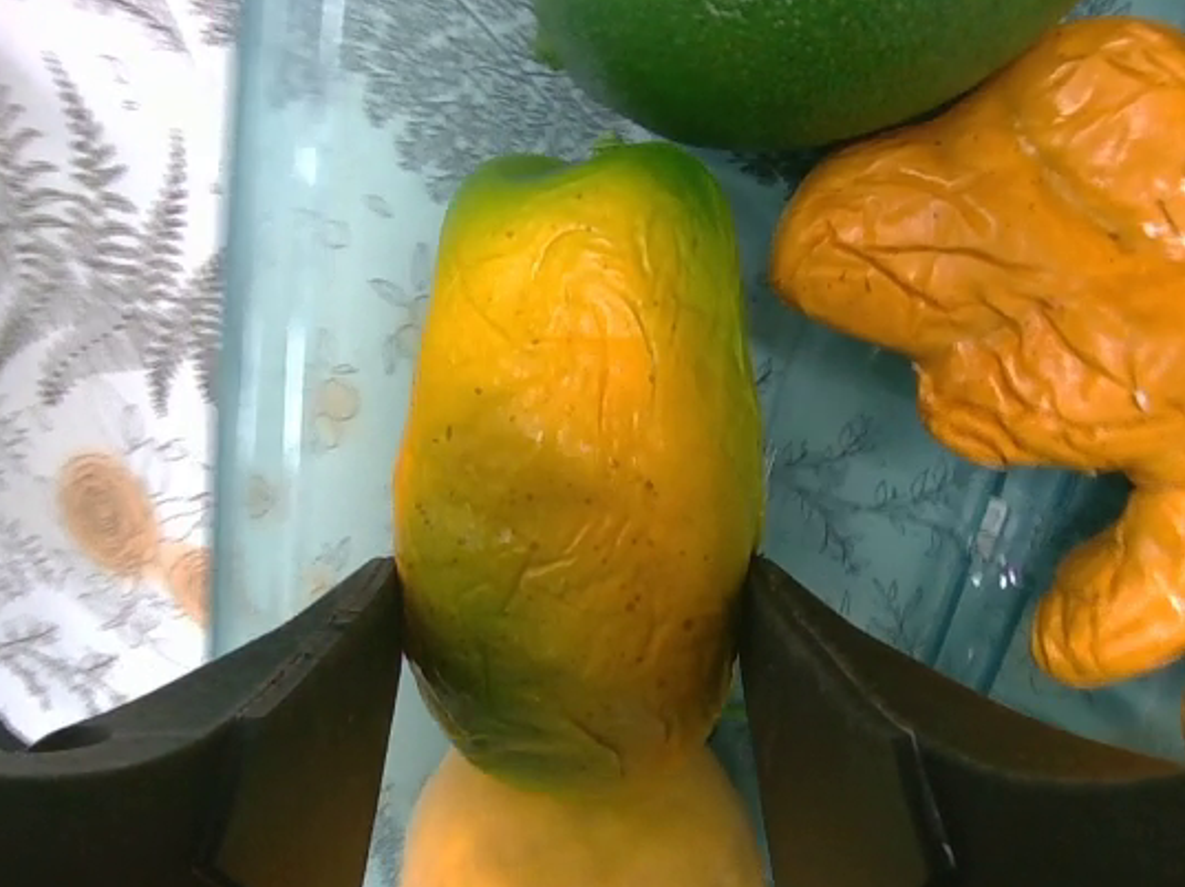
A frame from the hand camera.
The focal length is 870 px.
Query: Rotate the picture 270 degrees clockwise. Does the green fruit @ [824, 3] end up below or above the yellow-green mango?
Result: Above.
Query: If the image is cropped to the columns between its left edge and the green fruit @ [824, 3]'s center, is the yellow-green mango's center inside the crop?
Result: Yes.
